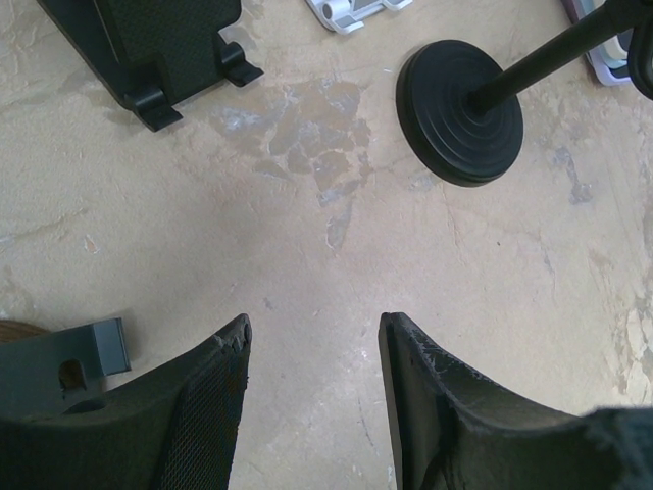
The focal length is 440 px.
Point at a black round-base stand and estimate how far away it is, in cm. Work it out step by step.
Location: (465, 140)
Opposite edges: (424, 48), (494, 178)
Apparent size = sqrt((494 - 424)**2 + (178 - 48)**2) = 148 px
Physical size ~ 10.7 cm
Depth = focal length * physical size / apparent size = 440 * 10.7 / 148 = 31.8 cm
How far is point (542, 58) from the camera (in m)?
0.261
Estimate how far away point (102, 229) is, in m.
0.216
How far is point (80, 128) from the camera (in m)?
0.218
